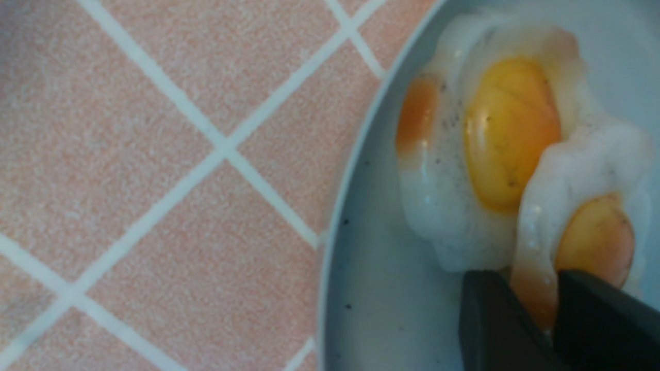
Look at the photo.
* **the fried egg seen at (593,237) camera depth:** 110 mm
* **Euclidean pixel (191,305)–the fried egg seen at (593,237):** 92 mm
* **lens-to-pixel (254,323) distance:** 105 mm
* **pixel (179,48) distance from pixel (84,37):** 16 mm
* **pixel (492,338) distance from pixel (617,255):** 49 mm
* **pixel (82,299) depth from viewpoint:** 88 mm
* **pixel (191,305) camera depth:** 98 mm
